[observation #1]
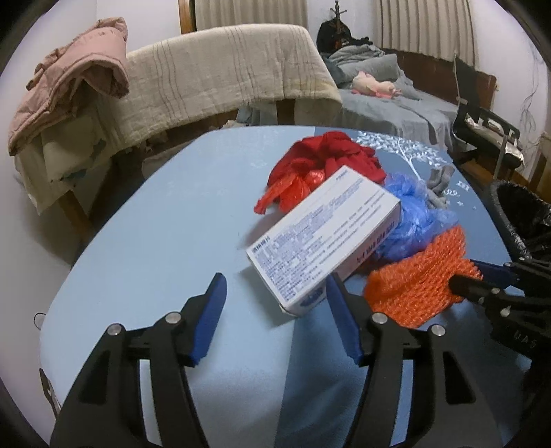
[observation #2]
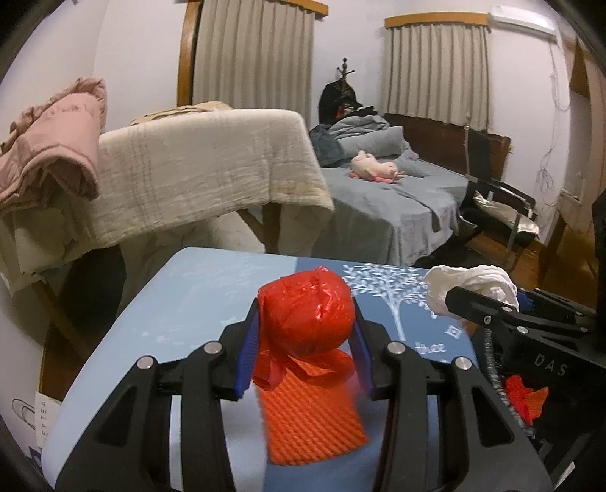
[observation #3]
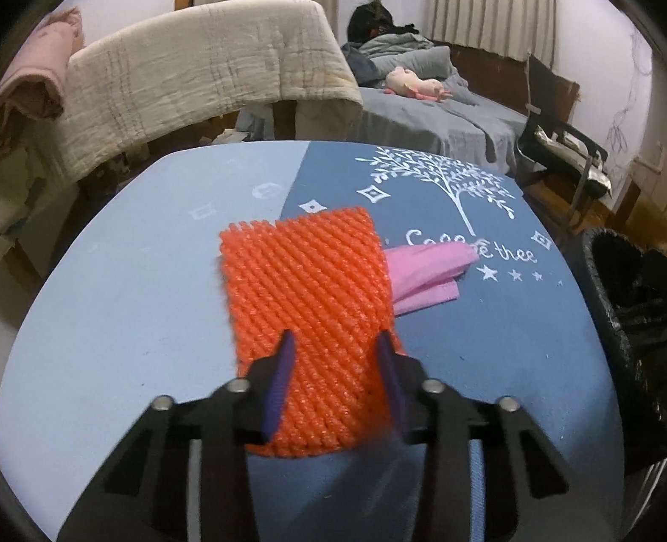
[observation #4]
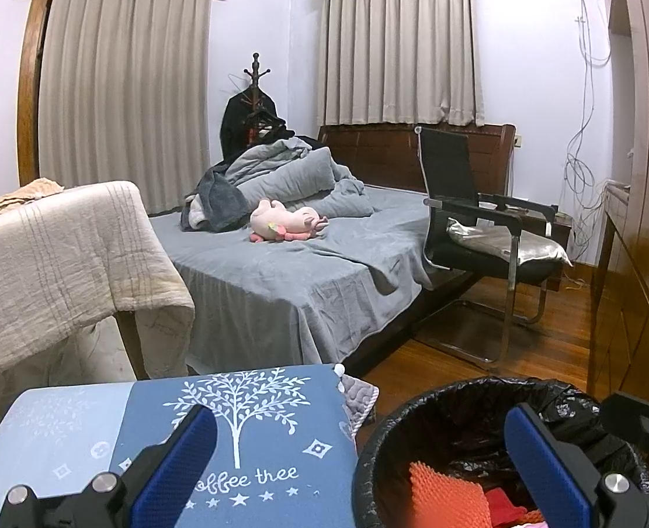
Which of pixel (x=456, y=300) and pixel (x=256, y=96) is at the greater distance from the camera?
pixel (x=256, y=96)
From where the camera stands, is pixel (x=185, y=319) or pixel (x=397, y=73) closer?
pixel (x=185, y=319)
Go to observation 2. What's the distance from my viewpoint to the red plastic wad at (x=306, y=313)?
99 mm
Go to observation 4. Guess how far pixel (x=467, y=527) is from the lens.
268 mm
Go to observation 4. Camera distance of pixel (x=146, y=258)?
693 mm
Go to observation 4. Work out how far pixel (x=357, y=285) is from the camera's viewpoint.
1151 mm
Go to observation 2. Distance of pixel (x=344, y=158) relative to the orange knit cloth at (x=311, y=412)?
1668 mm
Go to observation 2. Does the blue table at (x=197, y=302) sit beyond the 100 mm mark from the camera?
yes
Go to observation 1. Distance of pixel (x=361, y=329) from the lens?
72 mm
